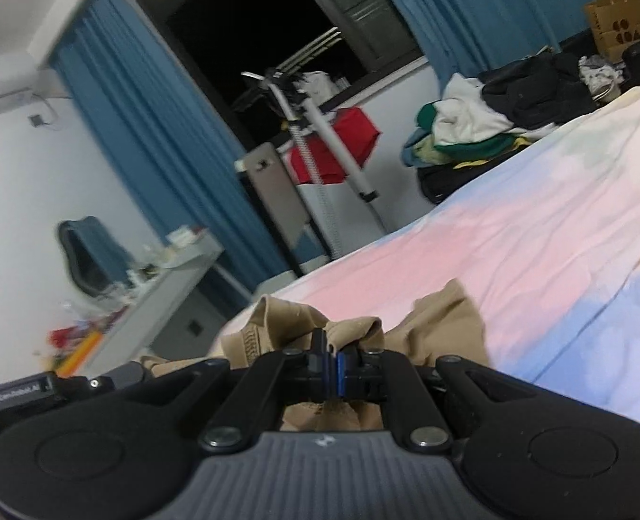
Operator: What depth does the camera see the cluttered desk at pixel column 151, row 289 at in feet? A rough figure will do. Leave out the unit. (Use n/a if it's out of view.)
Robot: 5
